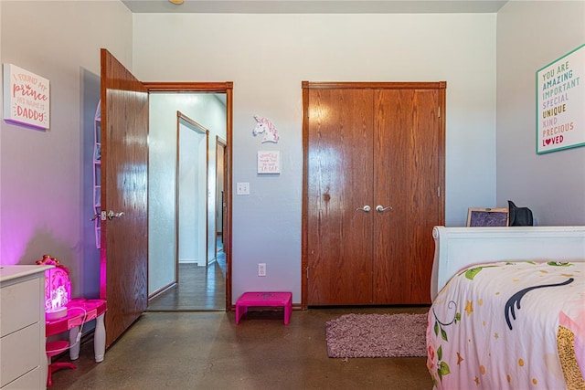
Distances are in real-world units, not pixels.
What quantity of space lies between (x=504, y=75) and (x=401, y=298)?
7.00 ft

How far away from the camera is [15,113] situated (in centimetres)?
172

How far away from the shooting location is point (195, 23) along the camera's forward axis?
292 cm

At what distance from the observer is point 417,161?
2.93 metres

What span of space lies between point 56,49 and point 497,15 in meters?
3.47

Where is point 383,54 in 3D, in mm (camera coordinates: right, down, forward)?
(808, -1250, 2941)

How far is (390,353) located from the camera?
2.07m

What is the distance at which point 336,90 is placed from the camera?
2.92m

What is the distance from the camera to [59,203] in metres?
2.08

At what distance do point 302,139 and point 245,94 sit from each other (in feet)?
2.09

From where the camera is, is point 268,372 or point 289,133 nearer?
point 268,372

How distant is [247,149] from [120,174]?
1041 millimetres

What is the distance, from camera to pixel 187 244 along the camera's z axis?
4887 mm

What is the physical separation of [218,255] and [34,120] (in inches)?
166

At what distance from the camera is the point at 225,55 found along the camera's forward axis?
2920 millimetres

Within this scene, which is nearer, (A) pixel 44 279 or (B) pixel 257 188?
(A) pixel 44 279

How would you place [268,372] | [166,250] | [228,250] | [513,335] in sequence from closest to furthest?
1. [513,335]
2. [268,372]
3. [228,250]
4. [166,250]

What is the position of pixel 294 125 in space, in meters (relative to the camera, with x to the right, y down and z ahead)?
(0.02, -0.61, 2.92)

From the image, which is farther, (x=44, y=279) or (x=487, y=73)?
(x=487, y=73)

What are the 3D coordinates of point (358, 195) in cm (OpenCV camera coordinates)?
(59, 1, 293)

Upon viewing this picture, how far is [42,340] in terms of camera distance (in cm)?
148

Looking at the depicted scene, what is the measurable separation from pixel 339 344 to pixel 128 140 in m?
2.08

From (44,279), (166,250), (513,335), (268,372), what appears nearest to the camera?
(513,335)
